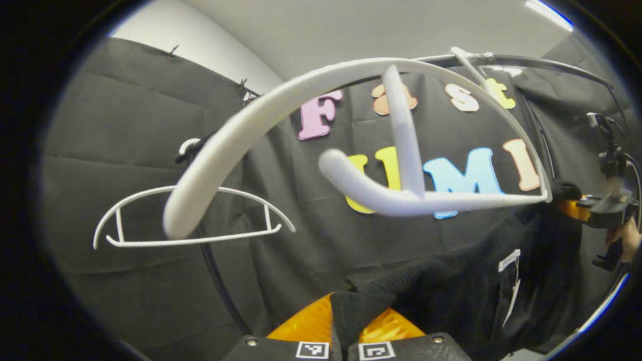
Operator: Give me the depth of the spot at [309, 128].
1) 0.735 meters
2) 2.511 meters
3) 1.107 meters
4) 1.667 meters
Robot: 3
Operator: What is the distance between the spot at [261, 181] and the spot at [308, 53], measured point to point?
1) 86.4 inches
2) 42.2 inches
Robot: 1
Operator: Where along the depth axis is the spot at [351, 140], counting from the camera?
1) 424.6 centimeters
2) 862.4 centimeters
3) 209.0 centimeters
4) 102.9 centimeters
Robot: 4
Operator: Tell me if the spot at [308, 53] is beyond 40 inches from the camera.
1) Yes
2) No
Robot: 1
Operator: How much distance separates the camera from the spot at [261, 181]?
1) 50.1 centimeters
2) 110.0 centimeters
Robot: 2
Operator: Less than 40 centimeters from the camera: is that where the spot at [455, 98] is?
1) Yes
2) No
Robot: 2
